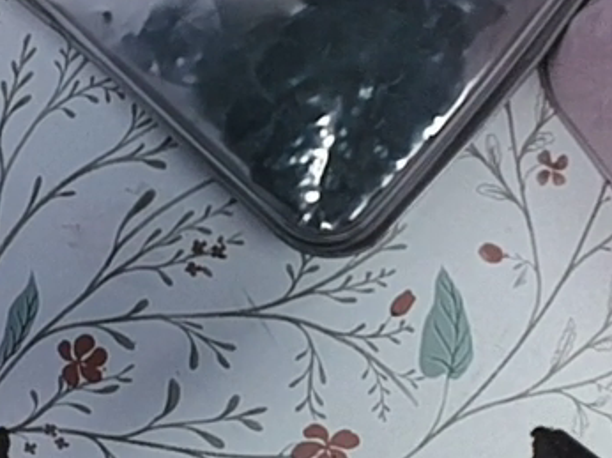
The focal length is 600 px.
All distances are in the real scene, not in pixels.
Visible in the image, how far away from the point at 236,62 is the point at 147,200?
1.84 inches

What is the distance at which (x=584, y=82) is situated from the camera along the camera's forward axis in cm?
15.6

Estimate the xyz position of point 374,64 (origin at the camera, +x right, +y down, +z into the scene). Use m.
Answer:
(0.020, -0.047, 0.168)

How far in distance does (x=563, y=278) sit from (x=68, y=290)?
0.150 meters

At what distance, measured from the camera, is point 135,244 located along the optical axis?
0.166 meters

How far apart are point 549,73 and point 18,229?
0.168 meters

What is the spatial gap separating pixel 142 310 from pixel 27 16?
0.096 m

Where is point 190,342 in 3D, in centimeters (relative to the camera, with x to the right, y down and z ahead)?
(-3.3, 3.3, 16.8)

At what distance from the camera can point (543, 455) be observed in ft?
0.307

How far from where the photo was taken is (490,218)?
0.575 feet

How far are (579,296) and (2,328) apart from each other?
0.582 feet

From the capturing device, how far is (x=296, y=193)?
0.551ft

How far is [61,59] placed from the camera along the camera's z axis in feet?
0.536

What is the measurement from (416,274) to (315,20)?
0.079 metres

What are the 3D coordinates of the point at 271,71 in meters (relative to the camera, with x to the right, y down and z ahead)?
(-0.010, -0.044, 0.166)

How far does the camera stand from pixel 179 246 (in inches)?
6.60

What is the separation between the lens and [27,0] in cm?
15.5

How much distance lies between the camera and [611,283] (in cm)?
17.9
